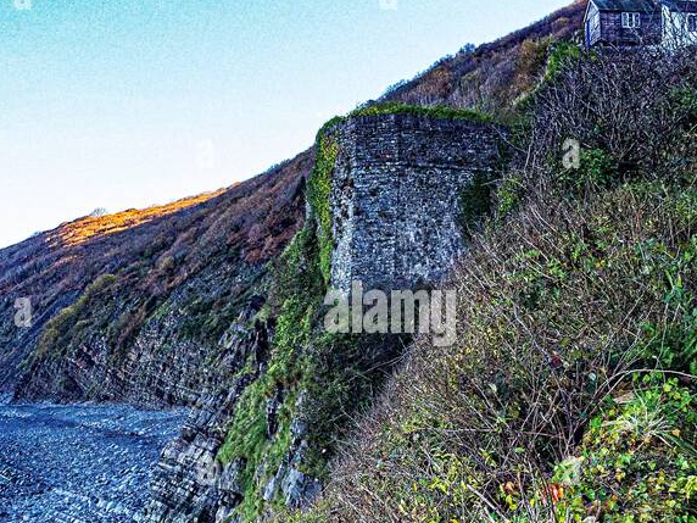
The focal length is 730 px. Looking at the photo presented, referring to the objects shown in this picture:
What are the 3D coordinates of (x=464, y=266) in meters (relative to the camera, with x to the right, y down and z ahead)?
(1.70, 0.10, 10.49)

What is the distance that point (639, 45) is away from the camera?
517 inches

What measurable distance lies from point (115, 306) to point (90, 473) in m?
19.0

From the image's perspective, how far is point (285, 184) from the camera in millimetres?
39484

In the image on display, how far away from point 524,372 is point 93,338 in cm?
3823

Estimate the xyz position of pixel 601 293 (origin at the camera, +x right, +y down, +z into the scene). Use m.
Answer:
(2.13, 0.28, 6.01)

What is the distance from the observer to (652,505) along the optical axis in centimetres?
366

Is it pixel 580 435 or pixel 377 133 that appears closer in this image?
pixel 580 435

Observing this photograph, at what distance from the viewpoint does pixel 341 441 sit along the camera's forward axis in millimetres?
11593

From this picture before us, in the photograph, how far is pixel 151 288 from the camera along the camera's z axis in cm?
3984

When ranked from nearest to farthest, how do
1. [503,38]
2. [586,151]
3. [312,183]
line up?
1. [586,151]
2. [312,183]
3. [503,38]

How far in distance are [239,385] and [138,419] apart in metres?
14.4

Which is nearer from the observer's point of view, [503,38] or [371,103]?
[371,103]

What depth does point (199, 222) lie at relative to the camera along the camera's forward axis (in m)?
47.5

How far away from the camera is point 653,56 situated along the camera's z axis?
41.0ft

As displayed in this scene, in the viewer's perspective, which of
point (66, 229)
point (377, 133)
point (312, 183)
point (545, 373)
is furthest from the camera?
point (66, 229)

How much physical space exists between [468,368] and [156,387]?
1145 inches

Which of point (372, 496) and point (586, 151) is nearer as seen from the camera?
point (372, 496)

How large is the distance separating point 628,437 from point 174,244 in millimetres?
42875

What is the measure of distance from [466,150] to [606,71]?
10.1ft

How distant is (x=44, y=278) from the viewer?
60476mm

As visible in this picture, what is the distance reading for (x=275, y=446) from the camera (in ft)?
44.5

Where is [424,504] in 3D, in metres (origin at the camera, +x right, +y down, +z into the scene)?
(0.57, 1.79, 5.12)
